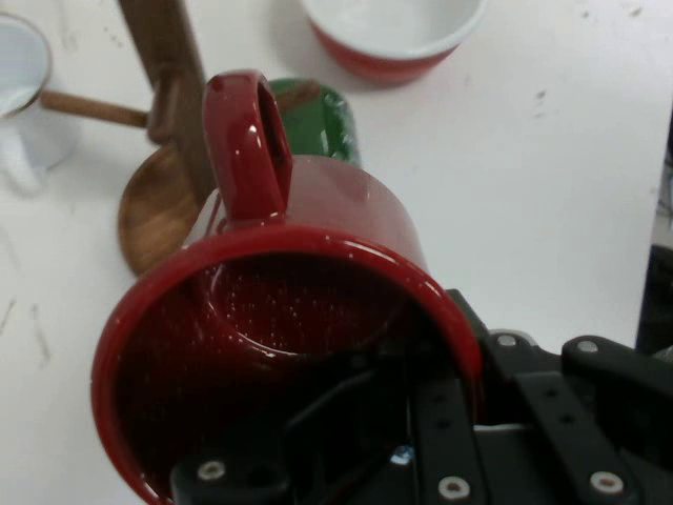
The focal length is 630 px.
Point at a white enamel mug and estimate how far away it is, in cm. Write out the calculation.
Position in the image: (38, 137)
Edges: (38, 31), (38, 190)
Size in pixels = 190 - 31 = 159 px
True size ≈ 10.5 cm
Distance from the camera = focal length * true size / size in pixels = 630 * 10.5 / 159 = 41.6 cm
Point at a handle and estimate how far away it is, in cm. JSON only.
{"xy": [246, 141], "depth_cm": 13.2}
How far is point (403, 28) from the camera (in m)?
0.523
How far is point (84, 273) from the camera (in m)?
0.425
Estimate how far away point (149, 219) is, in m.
0.432
